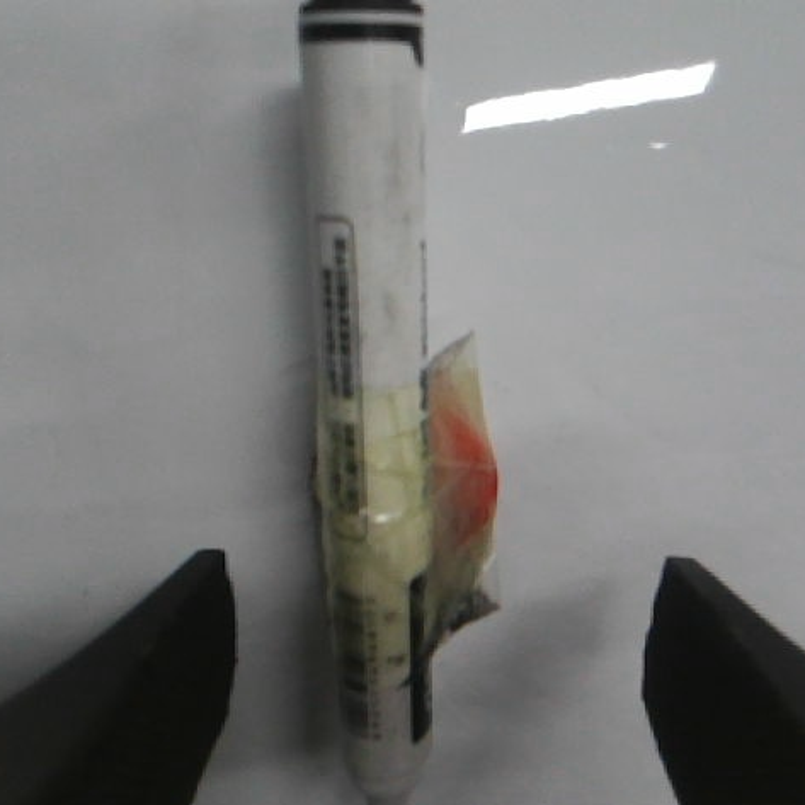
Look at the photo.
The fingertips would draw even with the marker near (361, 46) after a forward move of 7 mm.
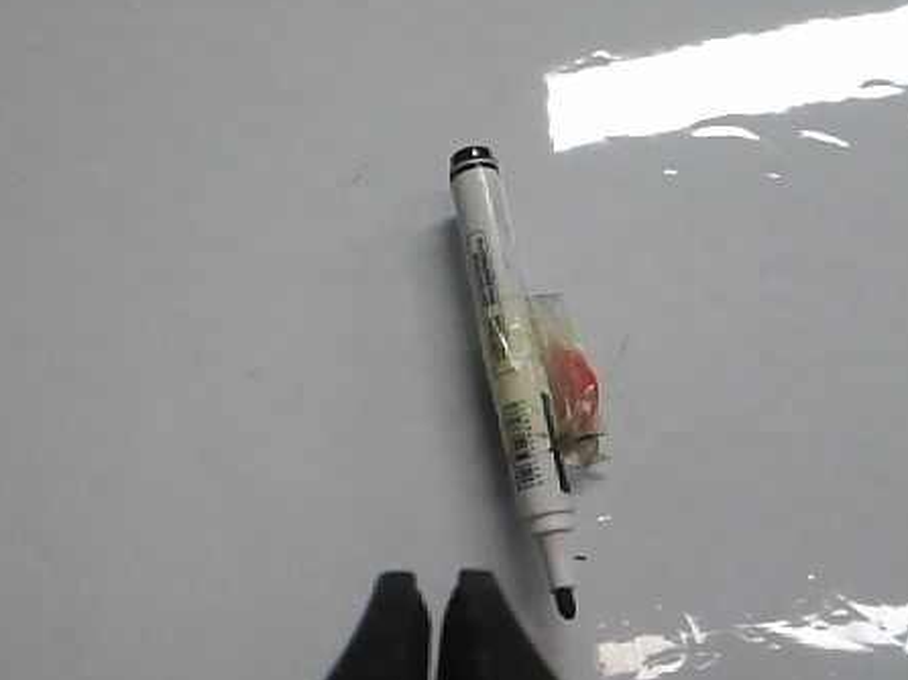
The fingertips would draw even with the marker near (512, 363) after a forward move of 157 mm.
